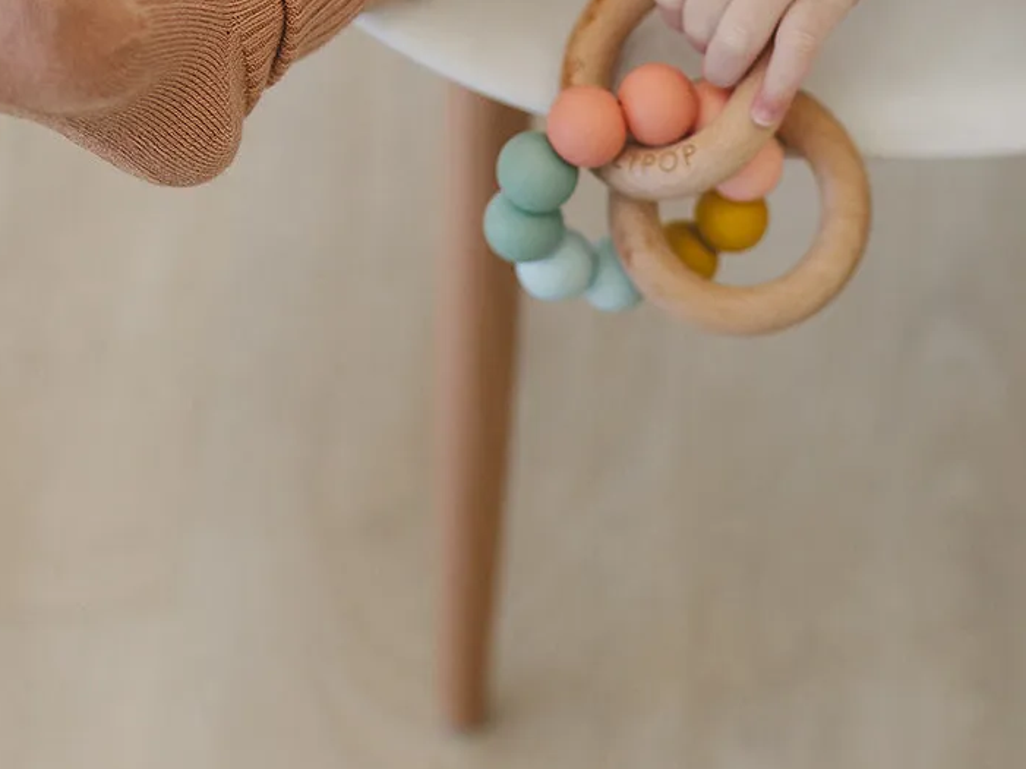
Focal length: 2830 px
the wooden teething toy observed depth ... 0.677 m
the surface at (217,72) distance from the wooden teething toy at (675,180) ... 0.114 m
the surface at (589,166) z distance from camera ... 0.680 m
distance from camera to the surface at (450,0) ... 0.701 m
